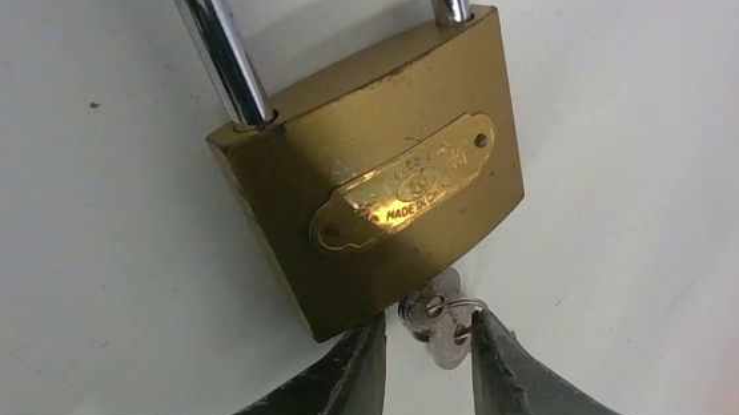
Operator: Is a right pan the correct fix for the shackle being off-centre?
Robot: no
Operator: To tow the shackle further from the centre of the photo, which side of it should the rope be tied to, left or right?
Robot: left
